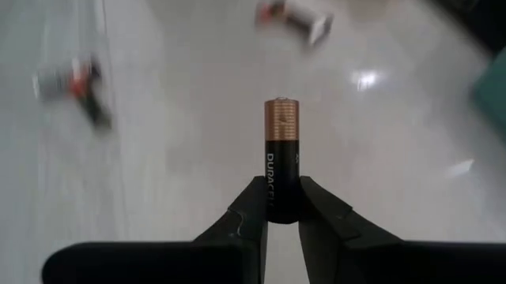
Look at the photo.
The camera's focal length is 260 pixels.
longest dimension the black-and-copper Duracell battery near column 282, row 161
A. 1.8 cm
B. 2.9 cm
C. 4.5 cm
C. 4.5 cm

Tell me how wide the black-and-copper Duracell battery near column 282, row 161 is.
1.2 cm

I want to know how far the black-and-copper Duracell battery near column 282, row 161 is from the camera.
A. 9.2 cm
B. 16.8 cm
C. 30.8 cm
A. 9.2 cm

